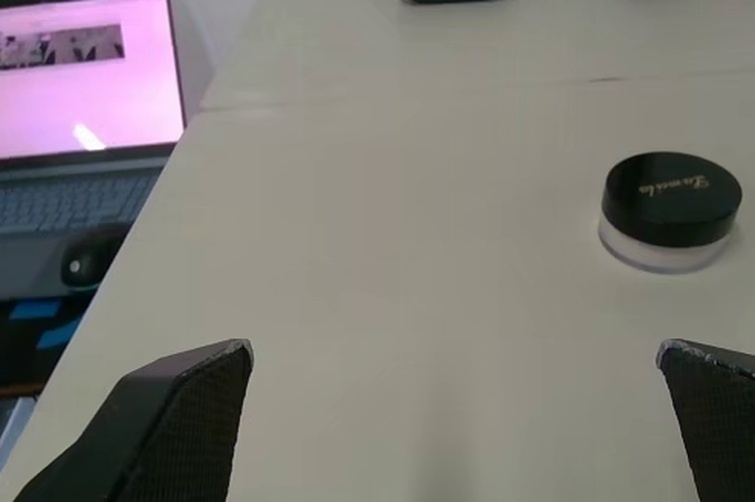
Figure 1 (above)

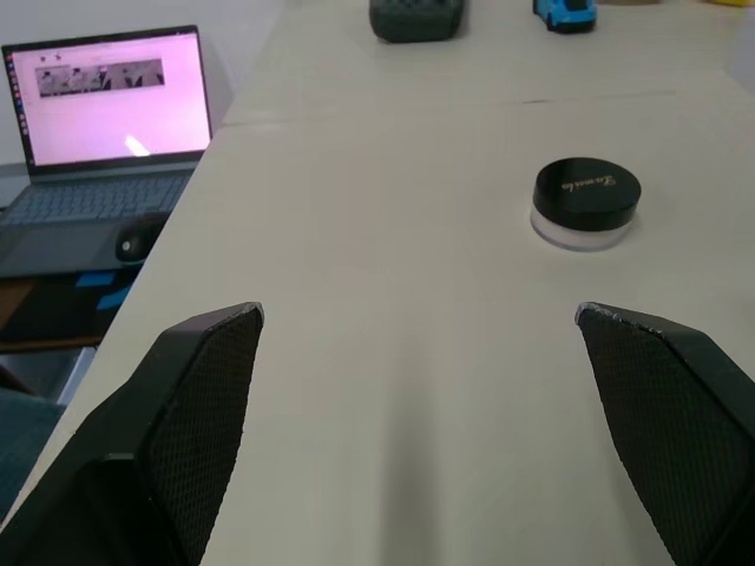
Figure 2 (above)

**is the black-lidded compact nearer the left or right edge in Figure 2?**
right

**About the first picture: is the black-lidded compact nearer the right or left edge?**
right

